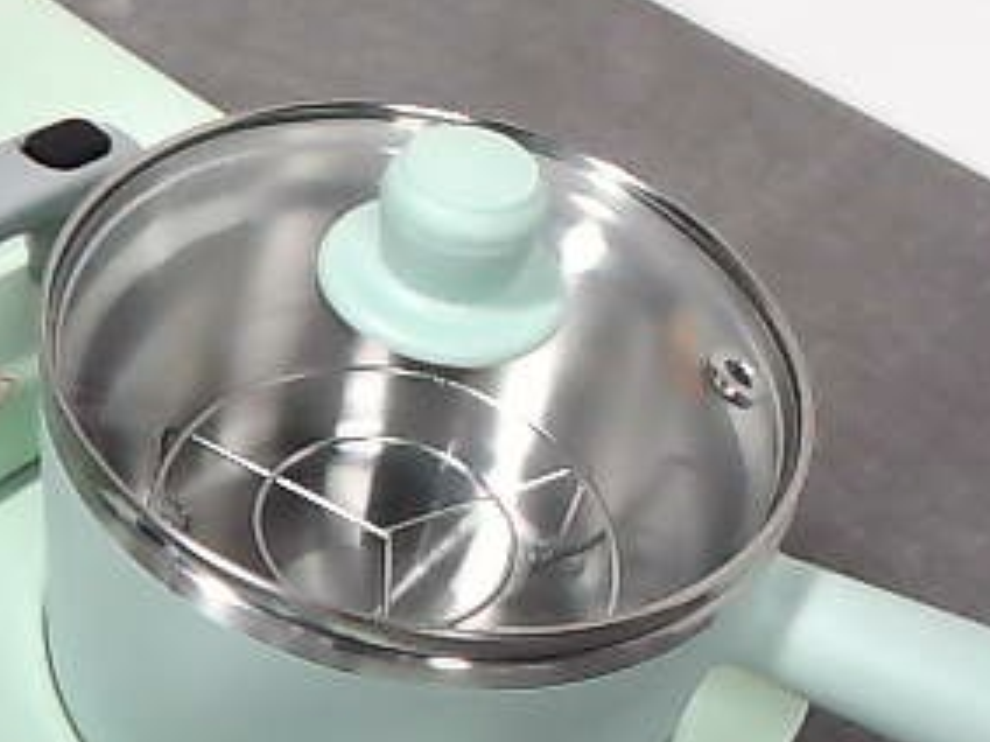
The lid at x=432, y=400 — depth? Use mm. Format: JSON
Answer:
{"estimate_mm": 364}
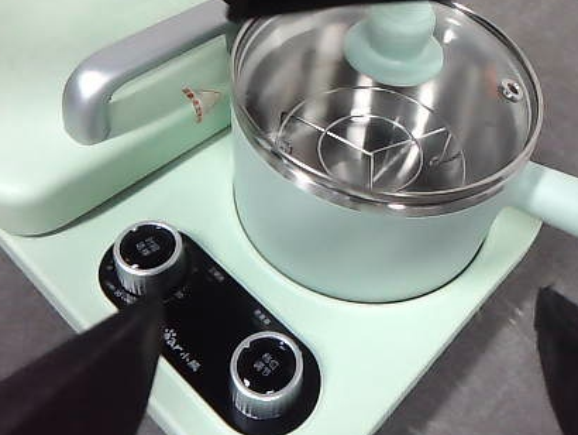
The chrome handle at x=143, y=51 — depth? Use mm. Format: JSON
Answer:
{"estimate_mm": 334}
